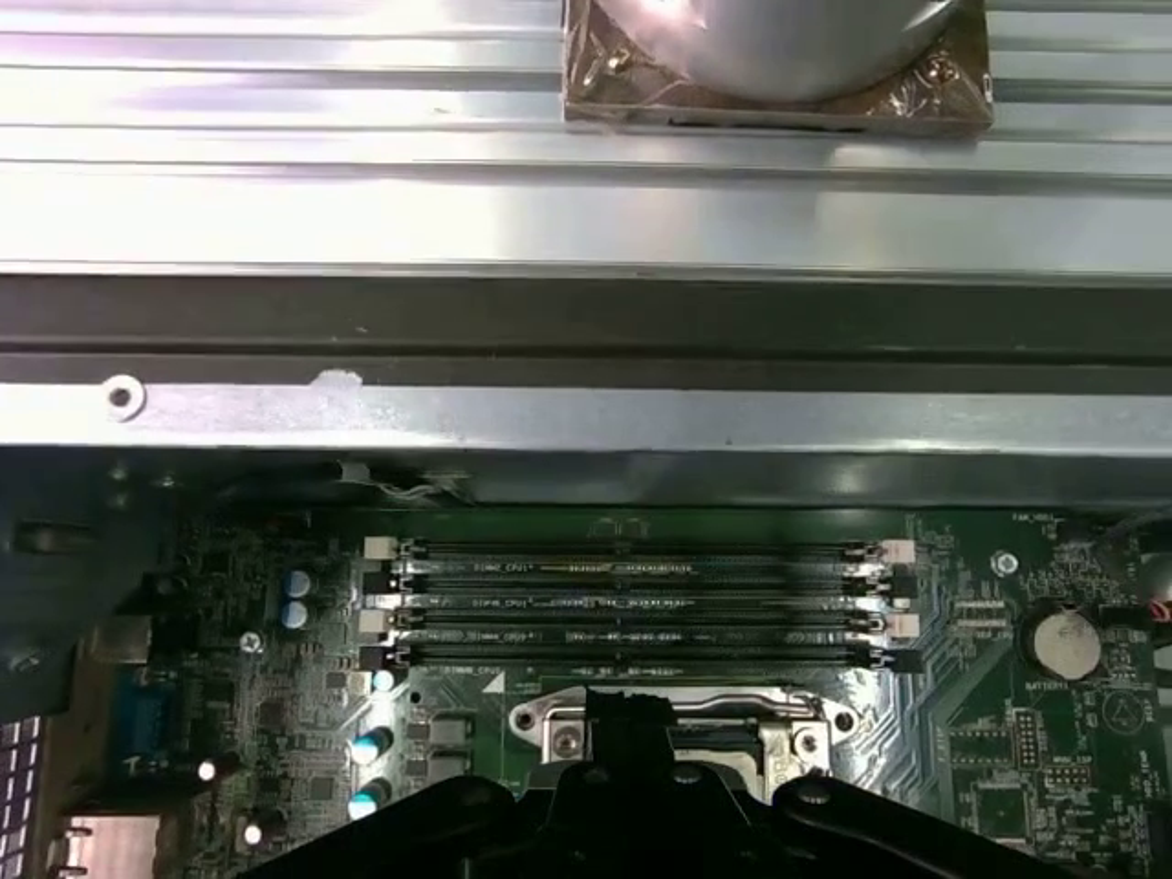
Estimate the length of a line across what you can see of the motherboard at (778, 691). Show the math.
Physical size ≈ 30.8 cm
Opposite edges: (117, 693), (1154, 691)
Size in the image = √((1154 - 117)² + (693 - 691)²) = 1037 px
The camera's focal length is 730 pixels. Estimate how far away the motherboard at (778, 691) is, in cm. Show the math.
Distance from the camera = focal length × physical size / size in the image = 730 × 30.8 / 1037 = 21.7 cm
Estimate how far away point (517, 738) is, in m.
0.214
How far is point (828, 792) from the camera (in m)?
0.112
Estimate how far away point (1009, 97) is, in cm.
27.4
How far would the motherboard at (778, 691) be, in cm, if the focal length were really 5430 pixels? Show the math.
Distance from the camera = focal length × physical size / size in the image = 5430 × 30.8 / 1037 = 161.3 cm
